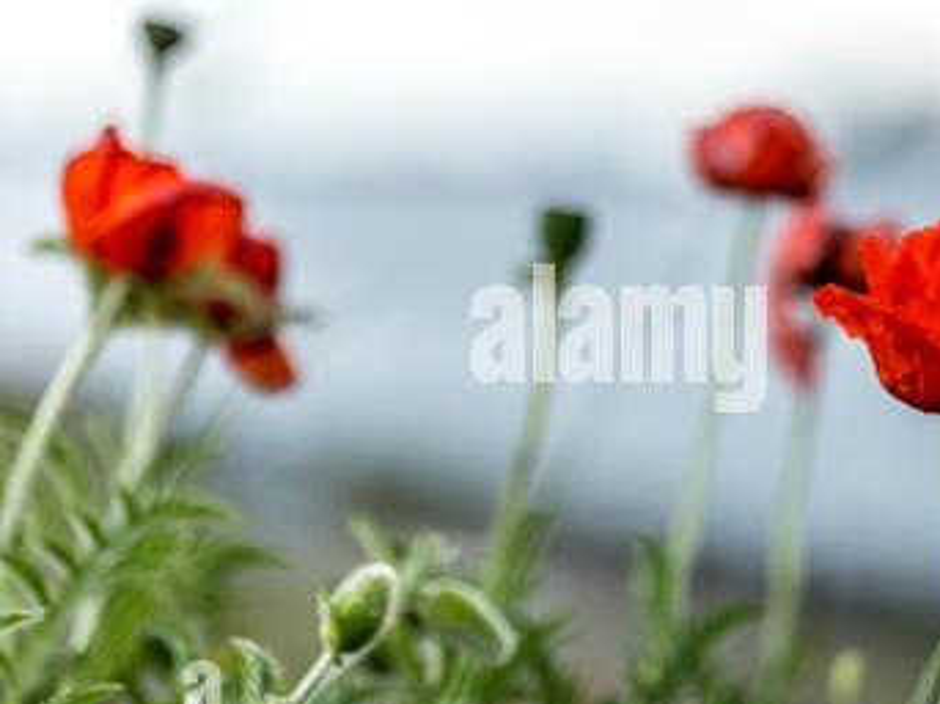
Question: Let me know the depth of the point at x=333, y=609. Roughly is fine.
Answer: It's 90 centimeters away.

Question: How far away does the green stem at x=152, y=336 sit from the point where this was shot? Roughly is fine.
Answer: Depth: 114 centimeters.

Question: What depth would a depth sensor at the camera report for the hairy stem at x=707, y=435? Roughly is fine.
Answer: It's 122 centimeters away.

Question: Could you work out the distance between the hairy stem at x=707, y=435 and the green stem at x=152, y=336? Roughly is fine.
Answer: Roughly 29 centimeters in a straight line.

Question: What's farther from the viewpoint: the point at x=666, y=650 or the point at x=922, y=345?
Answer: The more distant is the point at x=666, y=650.

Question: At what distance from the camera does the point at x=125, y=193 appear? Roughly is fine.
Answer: Its depth is about 103 centimeters.

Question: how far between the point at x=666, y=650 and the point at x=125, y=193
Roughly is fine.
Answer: About 33 centimeters, straight-line.

